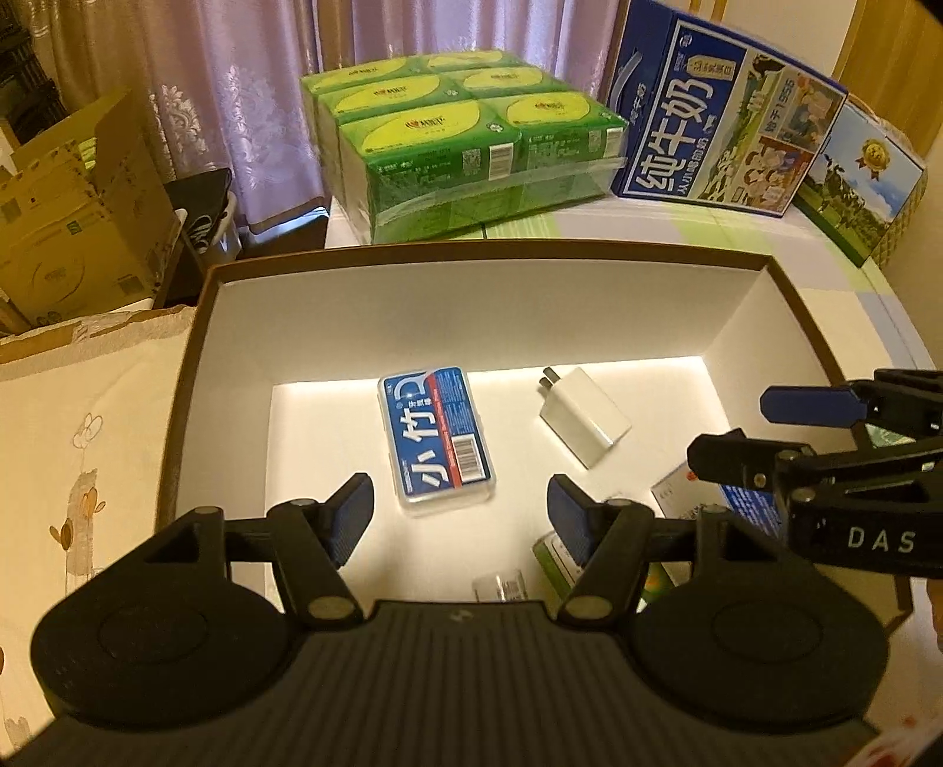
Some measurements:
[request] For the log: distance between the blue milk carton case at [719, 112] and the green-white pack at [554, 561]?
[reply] 17.8 inches
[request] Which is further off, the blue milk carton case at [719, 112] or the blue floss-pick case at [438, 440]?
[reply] the blue milk carton case
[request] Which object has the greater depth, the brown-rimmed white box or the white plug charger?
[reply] the white plug charger
